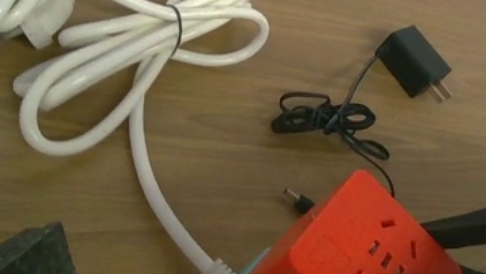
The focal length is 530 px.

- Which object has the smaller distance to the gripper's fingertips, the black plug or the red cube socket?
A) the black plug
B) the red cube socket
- B
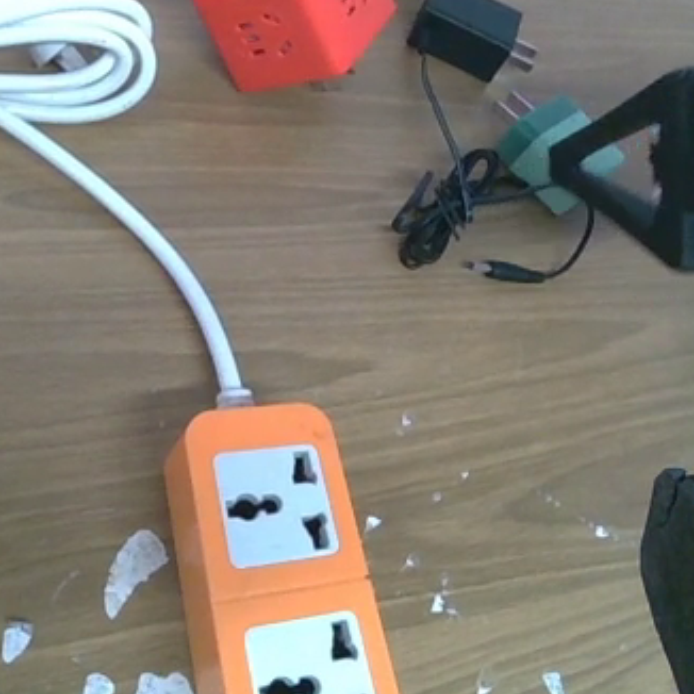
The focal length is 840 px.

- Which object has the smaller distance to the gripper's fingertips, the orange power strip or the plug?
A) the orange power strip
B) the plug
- A
